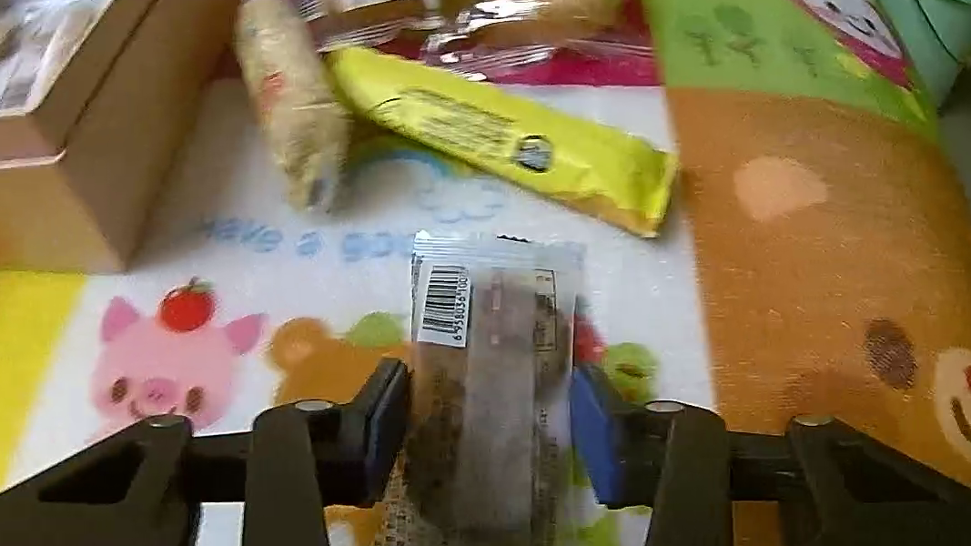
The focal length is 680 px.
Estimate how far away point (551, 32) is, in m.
0.25
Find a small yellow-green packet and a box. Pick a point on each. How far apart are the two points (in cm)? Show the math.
Small yellow-green packet: at (605, 173), depth: about 20.3 cm
Box: at (55, 186), depth: about 16.3 cm
Offset in the image plane: about 15.7 cm
Depth offset = 20.3 - 16.3 = 4.0 cm
Total distance = sqrt(offset in the image plane^2 + depth offset^2) = sqrt(15.7^2 + 4.0^2) = 16.2 cm
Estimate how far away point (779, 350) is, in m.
0.17
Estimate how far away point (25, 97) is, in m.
0.25
